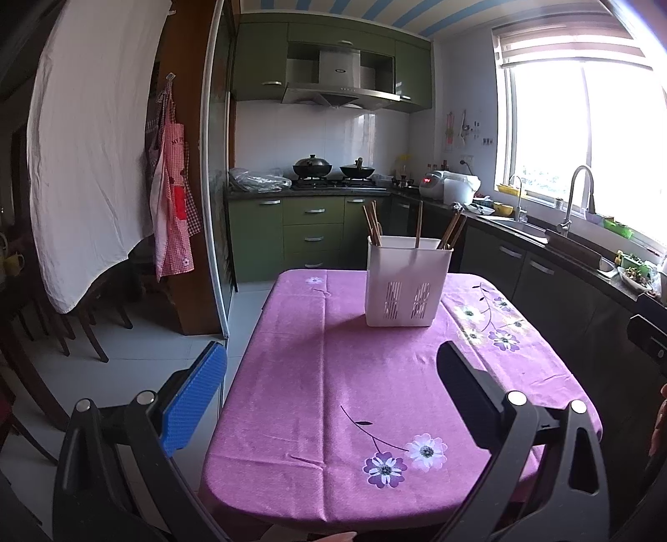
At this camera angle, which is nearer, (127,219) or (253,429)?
(253,429)

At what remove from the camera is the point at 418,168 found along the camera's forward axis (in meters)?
2.230

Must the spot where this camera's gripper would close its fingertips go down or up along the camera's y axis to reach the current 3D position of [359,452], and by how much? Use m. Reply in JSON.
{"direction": "down", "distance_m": 0.168}

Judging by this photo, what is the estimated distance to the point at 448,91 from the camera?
169.8 centimetres

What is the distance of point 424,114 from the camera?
2.016 meters

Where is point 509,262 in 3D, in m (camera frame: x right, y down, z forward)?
(0.794, -0.050, 0.940)

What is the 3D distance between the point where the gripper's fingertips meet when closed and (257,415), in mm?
228

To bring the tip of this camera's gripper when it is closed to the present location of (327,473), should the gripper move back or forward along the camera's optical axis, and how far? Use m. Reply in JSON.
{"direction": "forward", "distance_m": 0.081}

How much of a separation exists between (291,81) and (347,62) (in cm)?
54.1

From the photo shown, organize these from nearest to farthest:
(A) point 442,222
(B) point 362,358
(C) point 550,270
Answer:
(B) point 362,358 → (C) point 550,270 → (A) point 442,222

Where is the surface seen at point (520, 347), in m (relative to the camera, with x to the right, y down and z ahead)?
(0.368, 0.144, 0.383)

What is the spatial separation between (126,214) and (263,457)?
1.079m

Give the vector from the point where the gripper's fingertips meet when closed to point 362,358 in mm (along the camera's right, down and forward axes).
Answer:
(50, 99, 257)

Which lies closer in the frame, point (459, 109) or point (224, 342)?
point (224, 342)

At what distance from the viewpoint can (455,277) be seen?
2.194 feet

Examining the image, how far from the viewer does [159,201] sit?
38.90 inches

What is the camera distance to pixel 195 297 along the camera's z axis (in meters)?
1.334

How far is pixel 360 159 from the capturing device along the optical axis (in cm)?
178.5

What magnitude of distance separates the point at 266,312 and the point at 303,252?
5.029ft

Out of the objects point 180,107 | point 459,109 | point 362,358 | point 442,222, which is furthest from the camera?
point 459,109

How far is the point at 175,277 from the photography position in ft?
4.121

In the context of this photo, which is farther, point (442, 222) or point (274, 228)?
point (274, 228)

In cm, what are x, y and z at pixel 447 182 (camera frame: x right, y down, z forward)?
(74.3, -58.2, 145.2)

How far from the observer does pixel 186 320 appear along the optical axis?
1404 mm

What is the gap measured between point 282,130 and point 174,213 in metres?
1.440

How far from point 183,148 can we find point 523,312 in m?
1.758

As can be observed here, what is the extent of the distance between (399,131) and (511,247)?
6.320 ft
